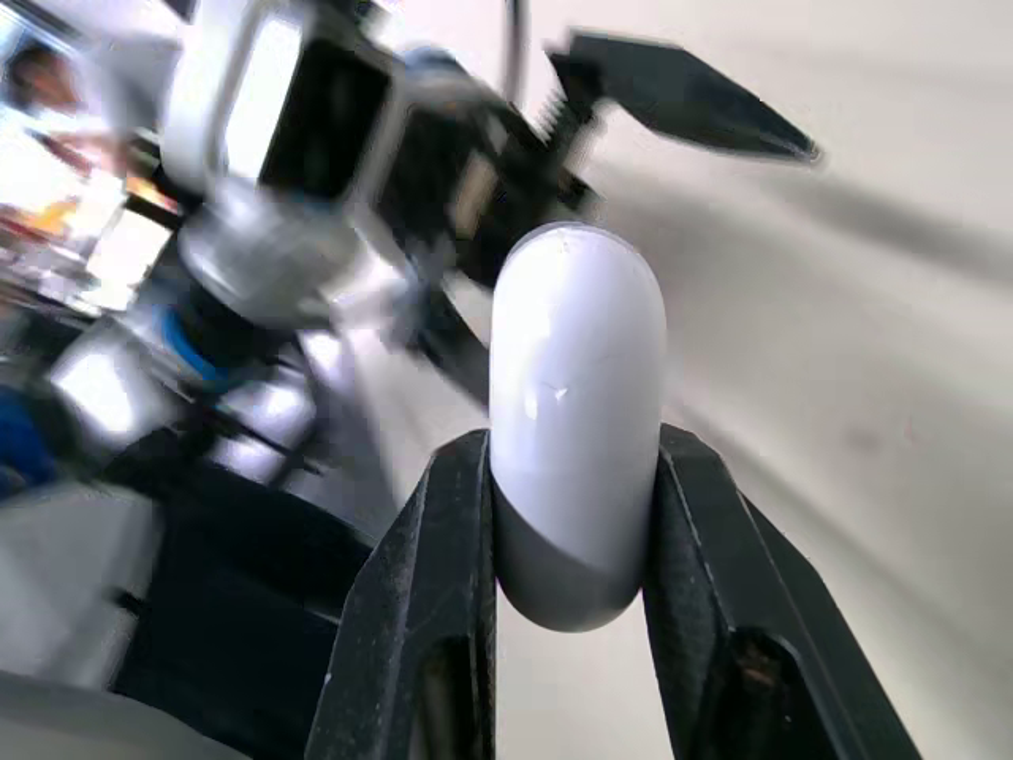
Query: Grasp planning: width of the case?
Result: roughly 0.020 metres
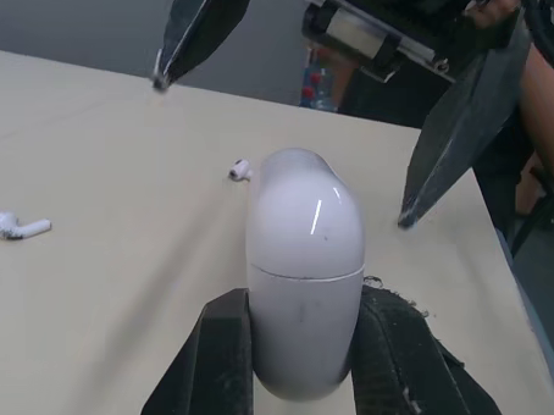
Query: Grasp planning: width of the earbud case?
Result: roughly 0.019 metres
